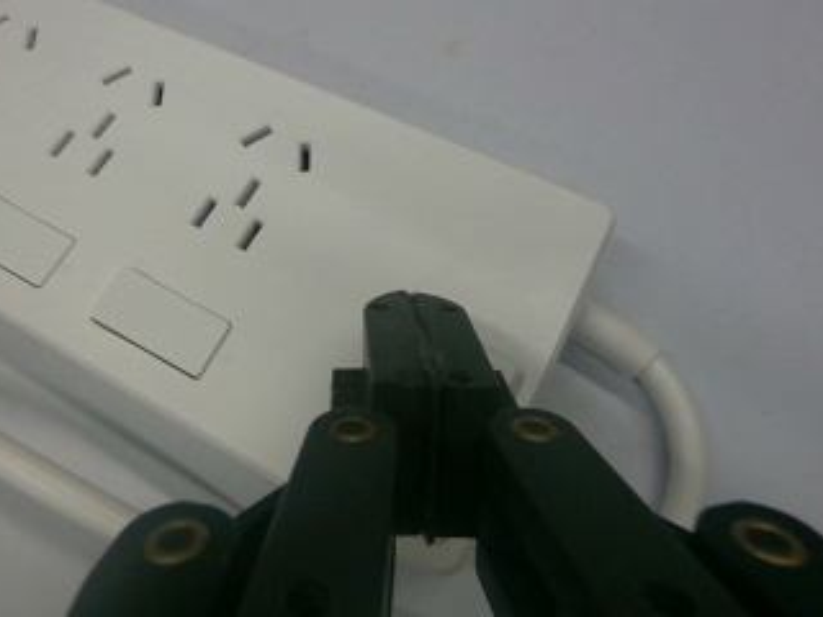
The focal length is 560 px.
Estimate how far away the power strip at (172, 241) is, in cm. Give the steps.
Physical size ≈ 9.6 cm
Opposite edges: (102, 416), (245, 63)
Size in the image = sqrt((245 - 102)^2 + (416 - 63)^2) = 381 px
Depth = focal length * physical size / size in the image = 560 * 9.6 / 381 = 14.1 cm
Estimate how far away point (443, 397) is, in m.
0.075
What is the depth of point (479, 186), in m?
0.128
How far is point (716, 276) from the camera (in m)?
0.144
